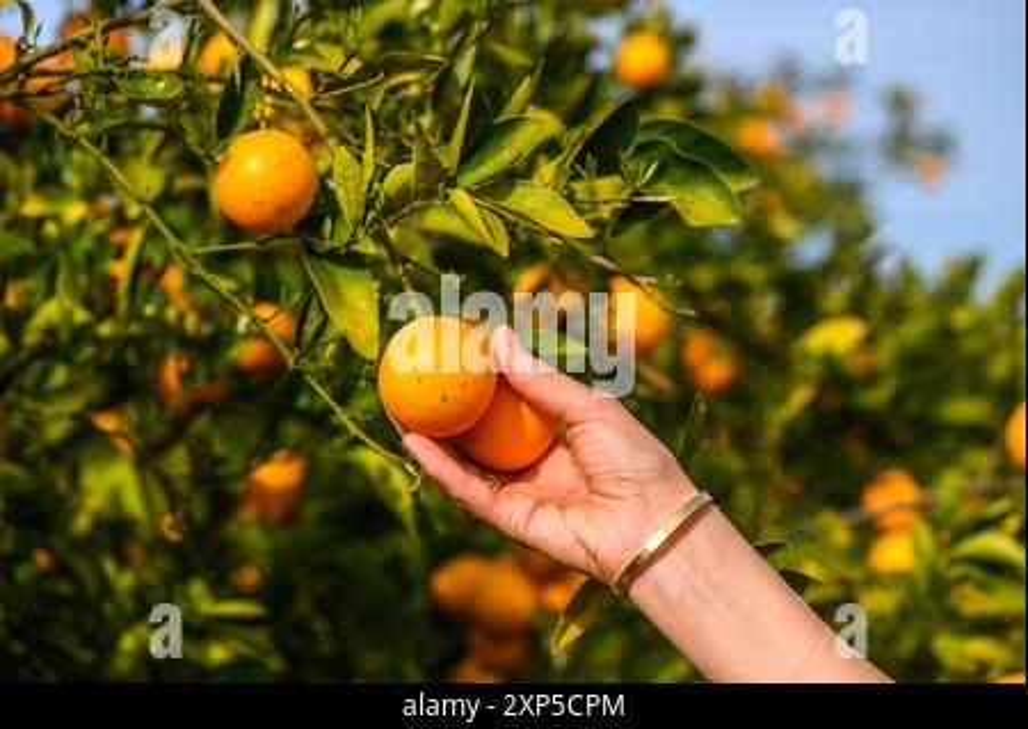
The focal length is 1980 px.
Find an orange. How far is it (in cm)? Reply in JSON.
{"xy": [437, 375], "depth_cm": 109.8}
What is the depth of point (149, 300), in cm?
142.0
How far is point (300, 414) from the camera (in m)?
1.420
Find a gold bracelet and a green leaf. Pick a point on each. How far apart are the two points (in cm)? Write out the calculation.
Gold bracelet: at (659, 540), depth ≈ 110.4 cm
Green leaf: at (535, 206), depth ≈ 110.2 cm
Offset across the image ≈ 19.8 cm
Depth offset = 110.4 − 110.2 = 0.2 cm
Total distance = √(offset across the image² + depth offset²) = √(19.8² + 0.2²) = 19.8 cm
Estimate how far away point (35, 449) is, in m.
1.511
